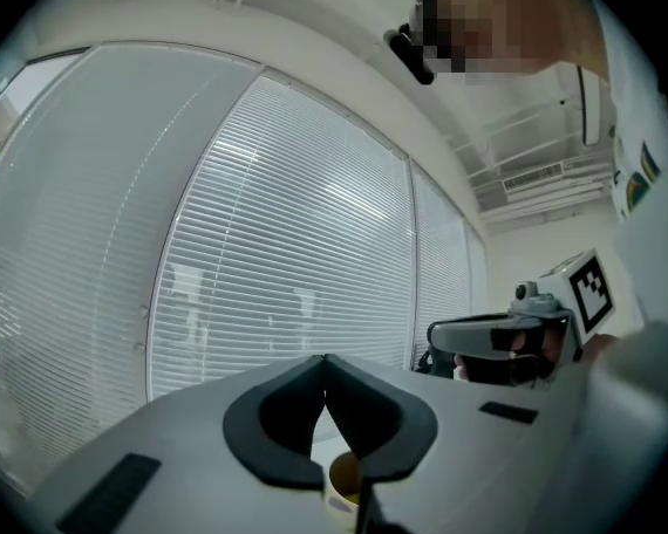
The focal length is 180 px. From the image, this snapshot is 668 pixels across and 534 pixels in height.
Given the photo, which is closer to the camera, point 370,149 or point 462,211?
point 370,149

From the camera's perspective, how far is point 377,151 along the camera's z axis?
94.9cm

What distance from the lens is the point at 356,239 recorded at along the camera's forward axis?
0.738 meters

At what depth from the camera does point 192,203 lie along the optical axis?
15.93 inches

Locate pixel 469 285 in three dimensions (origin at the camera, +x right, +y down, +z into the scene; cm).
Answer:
(135.7, 17.0, 152.8)

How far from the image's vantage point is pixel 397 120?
1218 mm

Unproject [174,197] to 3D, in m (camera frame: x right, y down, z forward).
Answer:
(-0.446, -0.203, 0.372)

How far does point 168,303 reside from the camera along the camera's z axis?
34.0 centimetres

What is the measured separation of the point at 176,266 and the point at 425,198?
145.3cm

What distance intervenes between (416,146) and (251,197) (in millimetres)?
1498

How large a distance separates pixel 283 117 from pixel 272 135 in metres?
0.135

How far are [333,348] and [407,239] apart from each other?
699mm

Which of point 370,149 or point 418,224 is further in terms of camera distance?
point 418,224

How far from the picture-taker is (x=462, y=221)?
1.687 m

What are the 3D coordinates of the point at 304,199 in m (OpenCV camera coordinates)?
(-0.108, -0.248, 0.620)

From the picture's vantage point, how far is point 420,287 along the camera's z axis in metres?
0.943

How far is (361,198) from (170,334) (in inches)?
34.16

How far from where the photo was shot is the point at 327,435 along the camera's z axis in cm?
51.8

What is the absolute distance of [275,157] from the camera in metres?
0.576

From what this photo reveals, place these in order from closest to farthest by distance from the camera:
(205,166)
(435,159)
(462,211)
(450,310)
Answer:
(205,166) < (450,310) < (435,159) < (462,211)

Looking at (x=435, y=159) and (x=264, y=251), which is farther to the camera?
(x=435, y=159)

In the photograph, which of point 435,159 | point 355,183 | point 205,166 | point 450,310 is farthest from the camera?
point 435,159

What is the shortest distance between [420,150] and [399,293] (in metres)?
1.333
